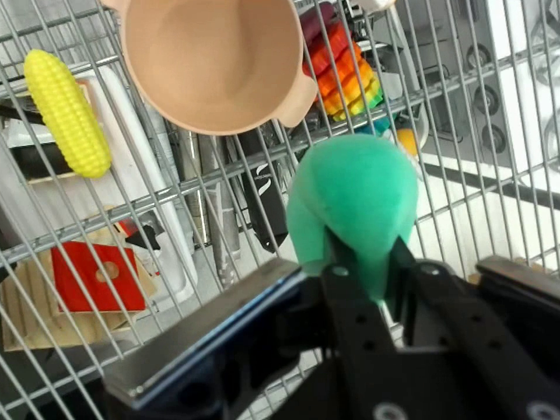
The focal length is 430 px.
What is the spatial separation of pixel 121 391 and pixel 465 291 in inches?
3.57

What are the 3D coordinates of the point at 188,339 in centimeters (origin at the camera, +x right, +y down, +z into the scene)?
(-2.0, 2.9, 9.5)

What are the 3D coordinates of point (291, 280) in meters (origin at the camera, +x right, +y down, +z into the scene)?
(0.003, 0.020, 0.118)

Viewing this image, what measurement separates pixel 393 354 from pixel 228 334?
36 mm

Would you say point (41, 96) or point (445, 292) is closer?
point (445, 292)

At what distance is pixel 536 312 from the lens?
0.11 metres

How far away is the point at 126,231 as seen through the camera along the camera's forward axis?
73.7cm

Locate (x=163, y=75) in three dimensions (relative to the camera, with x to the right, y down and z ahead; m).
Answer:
(-0.087, -0.100, 0.321)

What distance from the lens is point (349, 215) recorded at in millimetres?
157

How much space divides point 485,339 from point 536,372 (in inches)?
0.52

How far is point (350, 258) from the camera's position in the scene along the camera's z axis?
0.460 feet

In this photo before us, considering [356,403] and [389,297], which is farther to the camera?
[389,297]

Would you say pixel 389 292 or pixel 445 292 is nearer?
pixel 445 292

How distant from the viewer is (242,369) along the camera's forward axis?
105mm

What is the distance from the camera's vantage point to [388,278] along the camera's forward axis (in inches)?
5.70

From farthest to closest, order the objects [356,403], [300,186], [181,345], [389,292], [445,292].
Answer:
[300,186] → [389,292] → [445,292] → [181,345] → [356,403]

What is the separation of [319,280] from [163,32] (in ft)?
0.86

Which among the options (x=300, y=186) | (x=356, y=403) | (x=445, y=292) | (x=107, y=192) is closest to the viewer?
(x=356, y=403)

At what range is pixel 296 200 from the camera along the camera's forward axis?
18.0 centimetres

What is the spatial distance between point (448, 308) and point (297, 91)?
255 millimetres

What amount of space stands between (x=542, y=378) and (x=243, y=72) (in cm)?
30.2

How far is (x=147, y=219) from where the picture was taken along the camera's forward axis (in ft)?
2.55

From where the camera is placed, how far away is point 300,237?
7.01 inches
